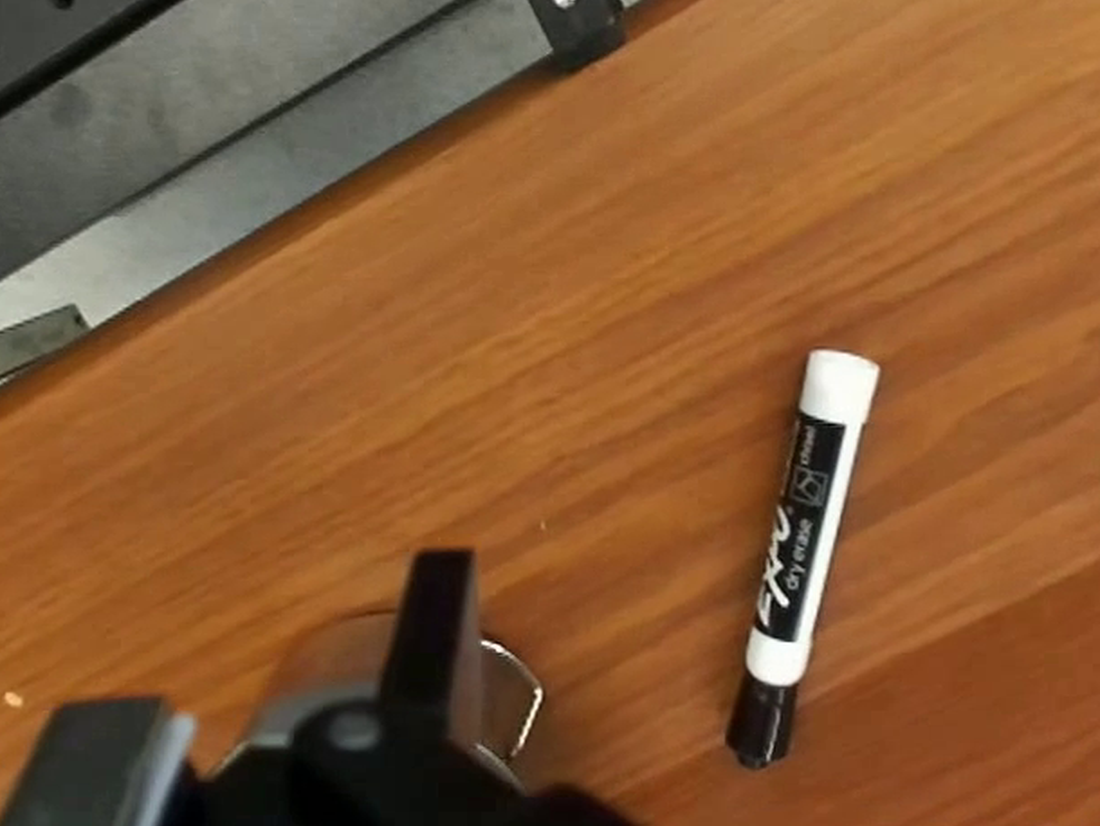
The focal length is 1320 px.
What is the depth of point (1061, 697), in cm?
38.6
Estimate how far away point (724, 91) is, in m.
0.342
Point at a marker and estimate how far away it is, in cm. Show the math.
Position in the image: (803, 529)
Opposite edges: (744, 766), (847, 353)
Apparent span = sqrt((847 - 744)^2 + (766 - 353)^2) = 426 px
True span: about 12.4 cm
Depth = focal length * true span / apparent span = 1320 * 12.4 / 426 = 38.4 cm
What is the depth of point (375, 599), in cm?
38.4
